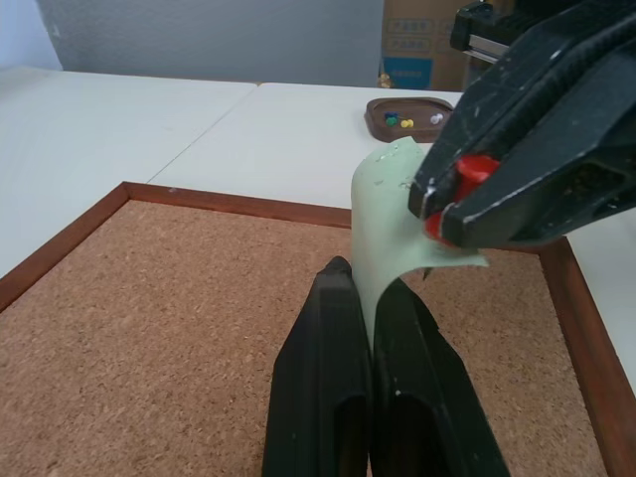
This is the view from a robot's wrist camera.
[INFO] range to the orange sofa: Not in view
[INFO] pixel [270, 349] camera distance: 168 millimeters
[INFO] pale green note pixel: [384, 210]
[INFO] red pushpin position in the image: [475, 169]
